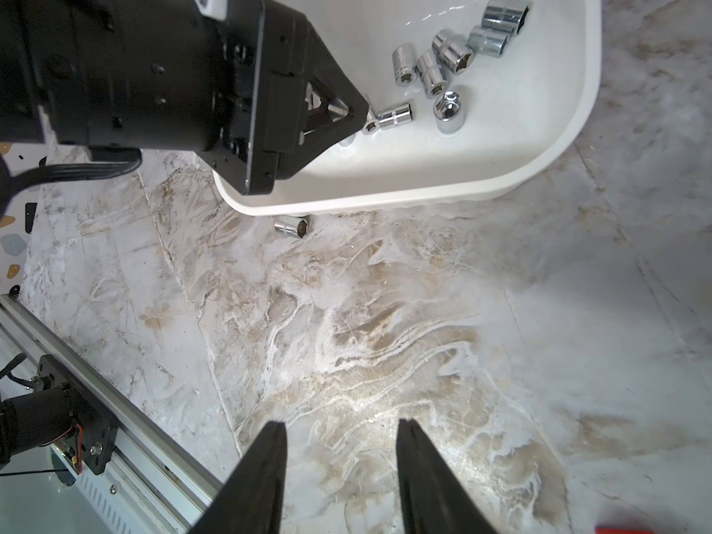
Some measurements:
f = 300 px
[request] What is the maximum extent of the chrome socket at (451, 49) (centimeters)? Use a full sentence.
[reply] The span of the chrome socket at (451, 49) along its longest direction is 3.2 centimetres.
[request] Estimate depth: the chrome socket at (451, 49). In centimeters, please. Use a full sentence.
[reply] The distance from the camera to the chrome socket at (451, 49) is 21.3 centimetres.
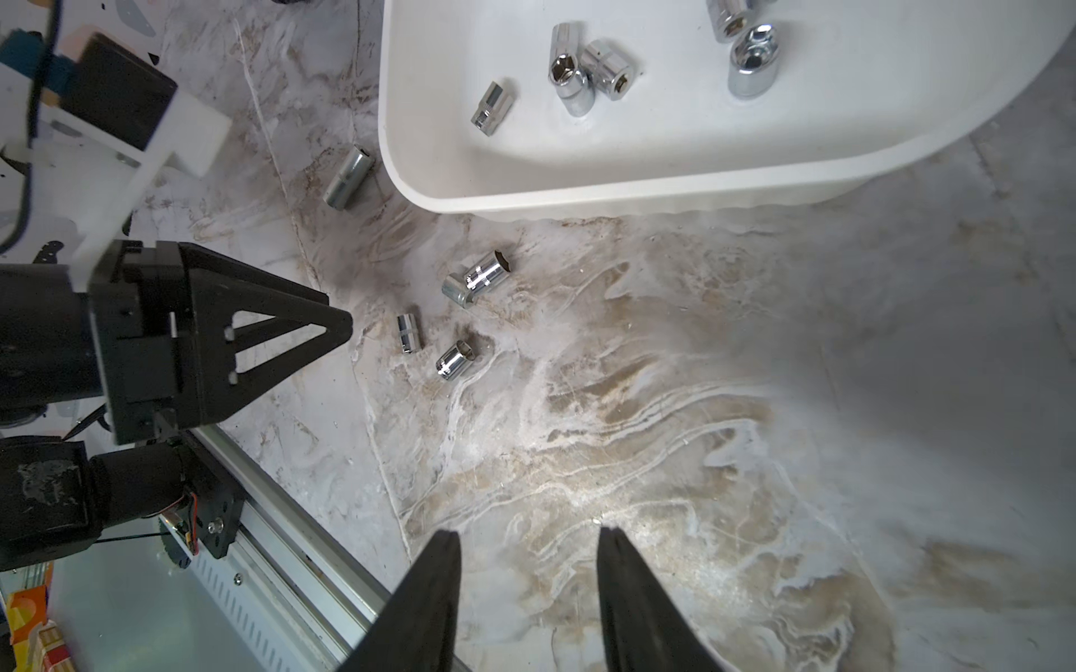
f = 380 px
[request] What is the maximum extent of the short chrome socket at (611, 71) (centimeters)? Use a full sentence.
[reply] The span of the short chrome socket at (611, 71) along its longest direction is 3.1 centimetres.
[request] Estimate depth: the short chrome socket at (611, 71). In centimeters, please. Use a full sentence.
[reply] The distance from the camera to the short chrome socket at (611, 71) is 19.4 centimetres.
